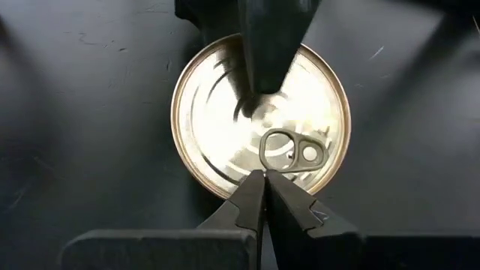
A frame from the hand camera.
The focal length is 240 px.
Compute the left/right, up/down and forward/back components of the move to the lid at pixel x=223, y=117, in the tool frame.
left: 19 mm, up: 23 mm, forward: 23 mm
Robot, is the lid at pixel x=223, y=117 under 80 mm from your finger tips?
yes
